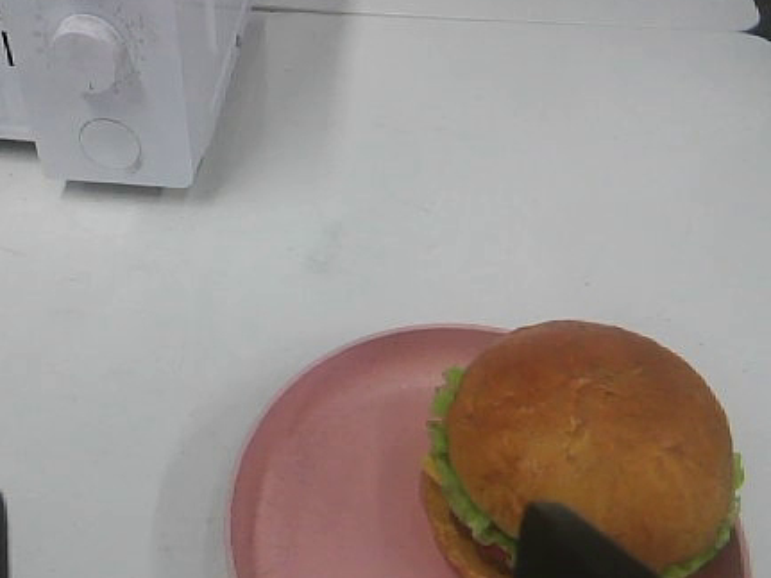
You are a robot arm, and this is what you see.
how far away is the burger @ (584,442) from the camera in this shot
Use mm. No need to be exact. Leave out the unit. 307
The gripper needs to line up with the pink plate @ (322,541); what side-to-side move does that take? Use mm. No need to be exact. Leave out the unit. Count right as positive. 27
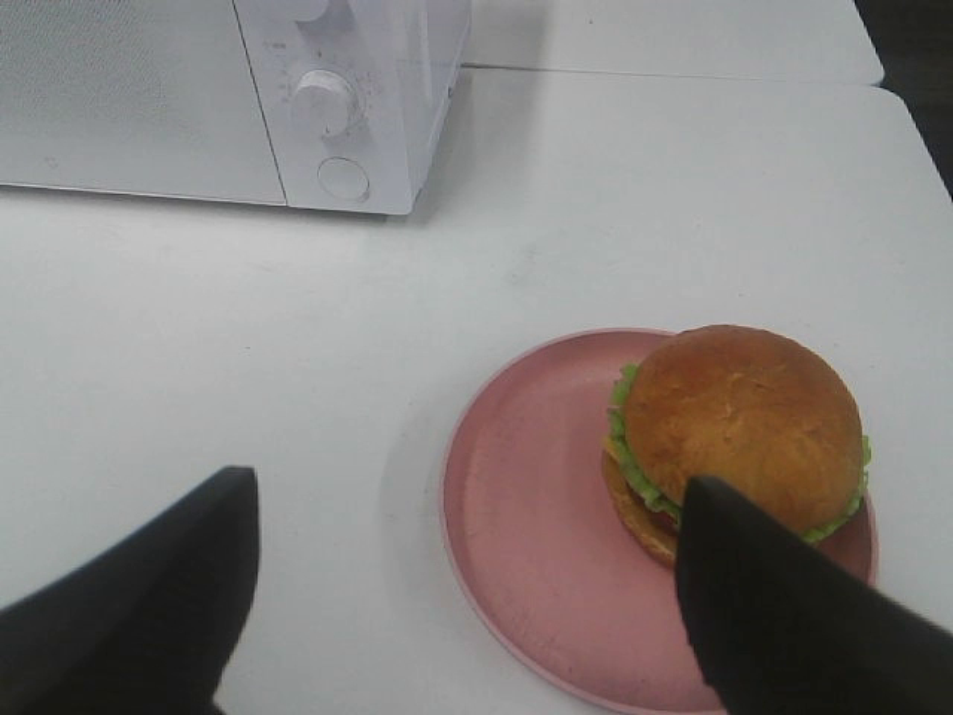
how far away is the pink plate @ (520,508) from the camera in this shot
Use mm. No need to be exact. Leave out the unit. 388
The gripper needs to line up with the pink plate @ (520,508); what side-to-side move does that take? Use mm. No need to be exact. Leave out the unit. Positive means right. 27
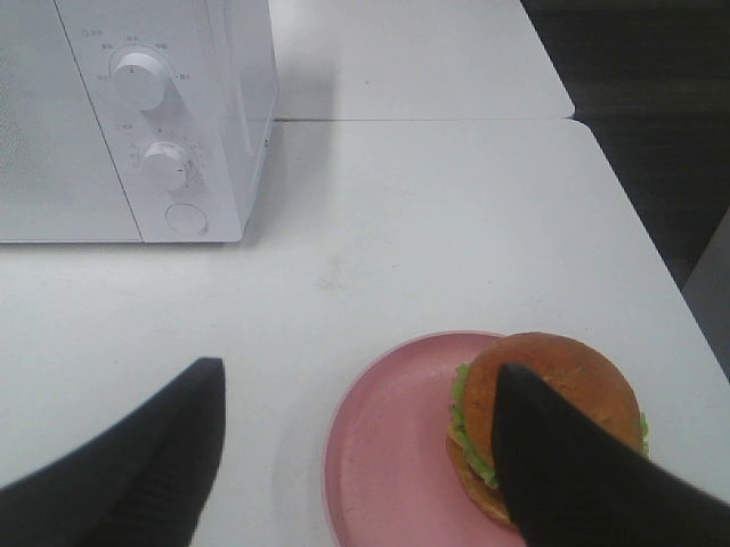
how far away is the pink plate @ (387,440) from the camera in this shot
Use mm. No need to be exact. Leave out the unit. 405
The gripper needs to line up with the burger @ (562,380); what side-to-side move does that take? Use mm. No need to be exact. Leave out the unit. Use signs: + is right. 115
